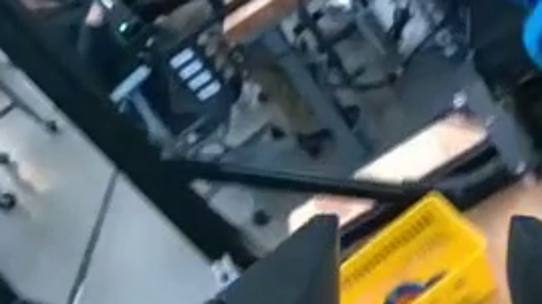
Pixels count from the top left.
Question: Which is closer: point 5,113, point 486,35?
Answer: point 486,35

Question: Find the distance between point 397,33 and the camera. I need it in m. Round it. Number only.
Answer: 2.9

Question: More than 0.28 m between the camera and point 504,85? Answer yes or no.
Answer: yes

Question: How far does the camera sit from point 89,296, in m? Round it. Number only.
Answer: 3.1

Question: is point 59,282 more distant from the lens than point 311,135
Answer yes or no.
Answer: yes

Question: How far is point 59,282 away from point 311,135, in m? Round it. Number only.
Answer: 1.6

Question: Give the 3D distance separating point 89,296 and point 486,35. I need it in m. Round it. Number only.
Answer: 2.8

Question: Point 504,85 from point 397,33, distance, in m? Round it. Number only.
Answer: 2.3

